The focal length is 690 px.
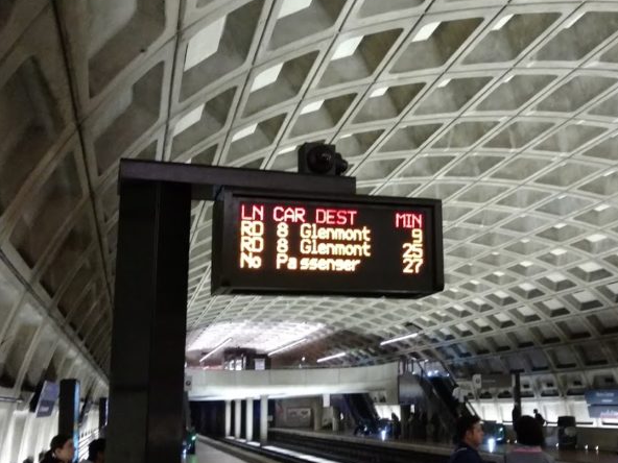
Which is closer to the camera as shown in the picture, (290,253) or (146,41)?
(290,253)

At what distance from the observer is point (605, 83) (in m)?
13.2

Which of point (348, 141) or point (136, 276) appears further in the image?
point (348, 141)

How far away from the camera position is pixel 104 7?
6885 millimetres

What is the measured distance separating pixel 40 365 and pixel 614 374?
2514 cm

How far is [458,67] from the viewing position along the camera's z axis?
1183 cm

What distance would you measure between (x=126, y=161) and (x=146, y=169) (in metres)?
0.16

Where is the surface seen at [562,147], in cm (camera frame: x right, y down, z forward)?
(616, -205, 1640)

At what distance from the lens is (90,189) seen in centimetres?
1017

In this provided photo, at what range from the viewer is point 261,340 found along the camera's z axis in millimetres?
58745

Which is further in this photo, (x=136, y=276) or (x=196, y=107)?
(x=196, y=107)

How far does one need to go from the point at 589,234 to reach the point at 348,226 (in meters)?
19.4

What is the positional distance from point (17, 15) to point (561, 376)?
33612 millimetres

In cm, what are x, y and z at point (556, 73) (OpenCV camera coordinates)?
(458, -293, 1245)

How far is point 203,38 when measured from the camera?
925 cm

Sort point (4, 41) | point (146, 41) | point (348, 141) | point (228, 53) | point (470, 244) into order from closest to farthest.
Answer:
point (4, 41) → point (146, 41) → point (228, 53) → point (348, 141) → point (470, 244)

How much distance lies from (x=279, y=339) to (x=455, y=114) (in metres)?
44.8

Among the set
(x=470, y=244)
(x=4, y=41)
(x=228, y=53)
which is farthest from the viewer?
(x=470, y=244)

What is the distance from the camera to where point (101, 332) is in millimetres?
24758

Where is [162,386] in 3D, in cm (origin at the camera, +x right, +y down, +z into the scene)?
(-110, 117, 541)

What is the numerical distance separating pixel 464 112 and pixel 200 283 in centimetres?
1472

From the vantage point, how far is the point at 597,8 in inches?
408

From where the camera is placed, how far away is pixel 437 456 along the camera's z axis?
88.7 ft
